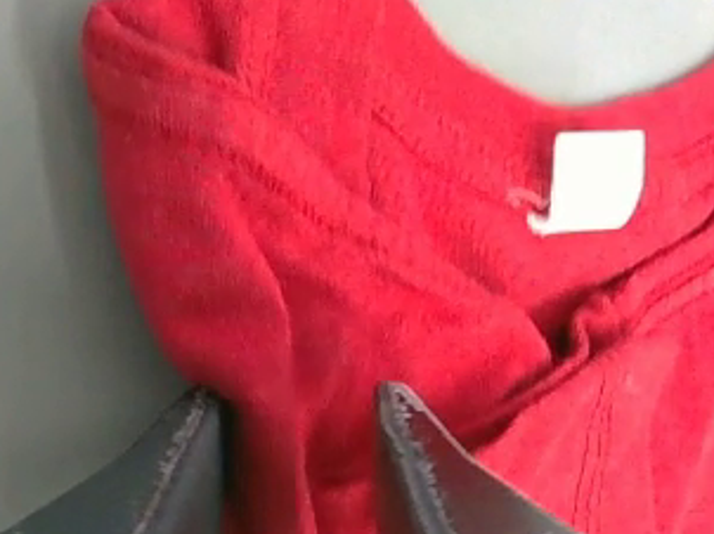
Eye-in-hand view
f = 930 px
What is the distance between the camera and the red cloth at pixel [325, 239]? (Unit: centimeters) 14.9 centimeters.
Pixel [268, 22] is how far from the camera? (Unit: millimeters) 145 millimeters.
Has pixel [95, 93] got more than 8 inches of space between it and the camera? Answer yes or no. No.
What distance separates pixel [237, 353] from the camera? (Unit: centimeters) 13.8 centimeters.
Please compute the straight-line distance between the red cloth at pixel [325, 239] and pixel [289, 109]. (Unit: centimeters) 2.2 centimeters.
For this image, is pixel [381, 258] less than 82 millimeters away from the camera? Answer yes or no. No.
